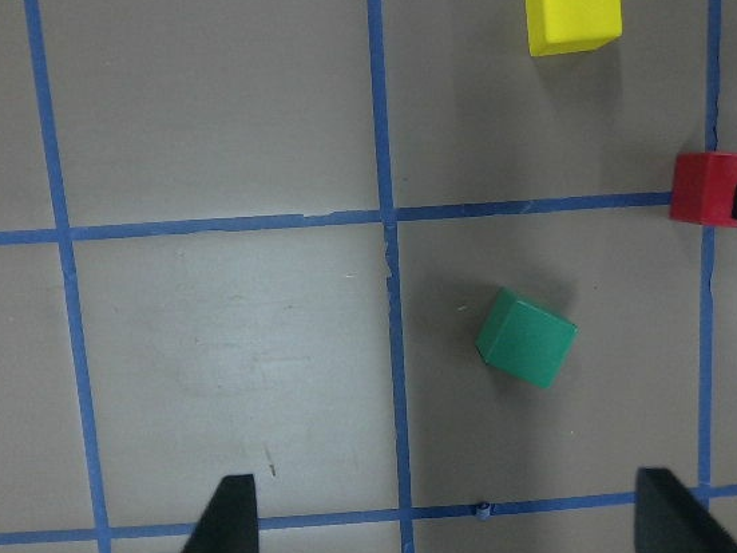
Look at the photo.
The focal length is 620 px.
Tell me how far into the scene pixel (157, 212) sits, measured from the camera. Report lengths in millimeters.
Around 455 mm
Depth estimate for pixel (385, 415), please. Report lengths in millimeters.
Around 480 mm
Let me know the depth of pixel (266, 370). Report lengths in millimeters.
Around 475 mm
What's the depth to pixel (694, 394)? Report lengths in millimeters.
Around 475 mm
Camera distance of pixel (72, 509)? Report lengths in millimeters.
Around 495 mm
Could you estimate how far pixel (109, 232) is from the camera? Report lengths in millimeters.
Around 458 mm
